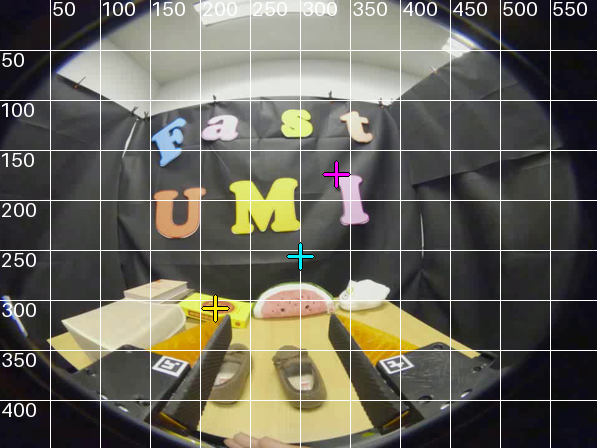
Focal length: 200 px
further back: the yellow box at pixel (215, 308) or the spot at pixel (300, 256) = spot at pixel (300, 256)
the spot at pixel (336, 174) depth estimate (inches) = 43
